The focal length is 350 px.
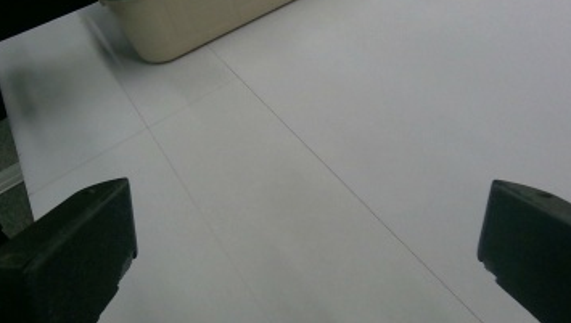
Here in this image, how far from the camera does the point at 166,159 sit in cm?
27.3

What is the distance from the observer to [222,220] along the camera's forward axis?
237 mm

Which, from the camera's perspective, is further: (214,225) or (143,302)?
(214,225)

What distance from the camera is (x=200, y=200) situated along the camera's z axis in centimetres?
24.9

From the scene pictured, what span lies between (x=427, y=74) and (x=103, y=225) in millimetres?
283

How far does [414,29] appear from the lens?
0.328 m

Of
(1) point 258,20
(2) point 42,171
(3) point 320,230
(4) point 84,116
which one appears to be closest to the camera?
(3) point 320,230

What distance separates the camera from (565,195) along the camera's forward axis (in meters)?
0.222

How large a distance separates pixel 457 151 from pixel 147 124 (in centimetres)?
24.6

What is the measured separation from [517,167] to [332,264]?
0.460 feet

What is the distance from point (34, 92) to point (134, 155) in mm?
156

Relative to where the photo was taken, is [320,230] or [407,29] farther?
[407,29]

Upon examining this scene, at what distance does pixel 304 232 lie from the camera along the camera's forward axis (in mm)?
226

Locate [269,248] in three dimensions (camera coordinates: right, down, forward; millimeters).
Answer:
(-10, 56, 223)

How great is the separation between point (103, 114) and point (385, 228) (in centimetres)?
25.9

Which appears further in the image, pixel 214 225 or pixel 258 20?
pixel 258 20

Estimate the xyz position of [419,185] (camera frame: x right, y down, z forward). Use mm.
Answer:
(89, 16, 237)

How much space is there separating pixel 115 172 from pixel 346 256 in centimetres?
18.8

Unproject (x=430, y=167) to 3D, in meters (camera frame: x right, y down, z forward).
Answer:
(0.099, 0.005, 0.244)

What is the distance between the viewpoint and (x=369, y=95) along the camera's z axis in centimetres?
28.9

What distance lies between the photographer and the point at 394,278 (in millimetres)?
204

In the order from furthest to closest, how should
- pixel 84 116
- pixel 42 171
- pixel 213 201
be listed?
pixel 84 116 > pixel 42 171 > pixel 213 201

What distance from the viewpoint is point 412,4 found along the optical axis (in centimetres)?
35.2
